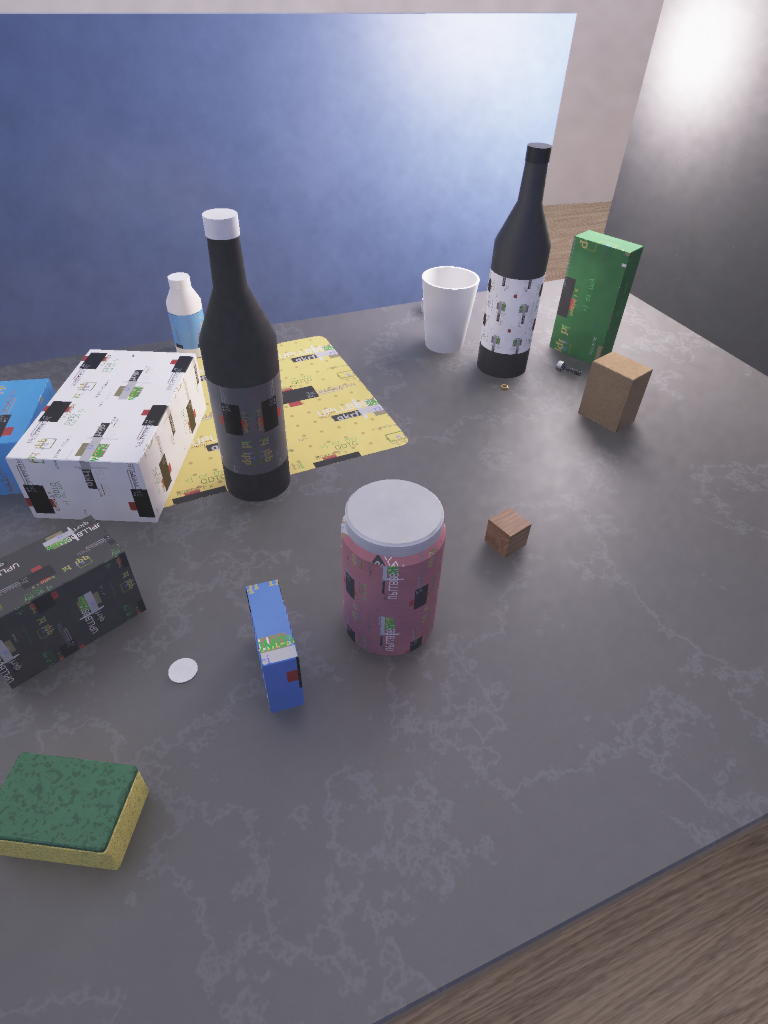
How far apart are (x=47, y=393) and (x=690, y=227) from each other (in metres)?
1.009

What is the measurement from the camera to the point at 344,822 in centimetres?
45.4

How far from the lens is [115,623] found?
57.1 cm

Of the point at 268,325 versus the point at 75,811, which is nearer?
the point at 75,811

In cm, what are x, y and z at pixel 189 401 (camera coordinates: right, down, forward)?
(-24.5, -13.9, 77.3)

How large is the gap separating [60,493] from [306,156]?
32.13 inches

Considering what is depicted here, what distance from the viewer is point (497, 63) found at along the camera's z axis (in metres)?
1.153

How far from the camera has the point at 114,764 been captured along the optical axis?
17.32 inches

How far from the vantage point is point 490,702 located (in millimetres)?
529

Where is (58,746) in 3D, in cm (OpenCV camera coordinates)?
(-26.0, 18.7, 49.0)

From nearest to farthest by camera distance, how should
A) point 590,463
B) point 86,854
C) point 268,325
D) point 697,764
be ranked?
point 86,854
point 697,764
point 268,325
point 590,463

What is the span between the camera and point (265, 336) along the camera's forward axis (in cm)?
59.4

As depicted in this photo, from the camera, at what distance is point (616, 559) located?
25.90 inches

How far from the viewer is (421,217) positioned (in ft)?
4.226

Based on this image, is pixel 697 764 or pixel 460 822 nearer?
pixel 460 822

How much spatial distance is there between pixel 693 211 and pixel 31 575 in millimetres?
1084

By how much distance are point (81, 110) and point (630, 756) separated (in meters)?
1.161

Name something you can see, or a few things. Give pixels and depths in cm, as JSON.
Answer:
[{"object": "coin", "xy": [183, 670], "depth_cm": 54.2}, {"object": "jar", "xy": [391, 565], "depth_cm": 47.3}]
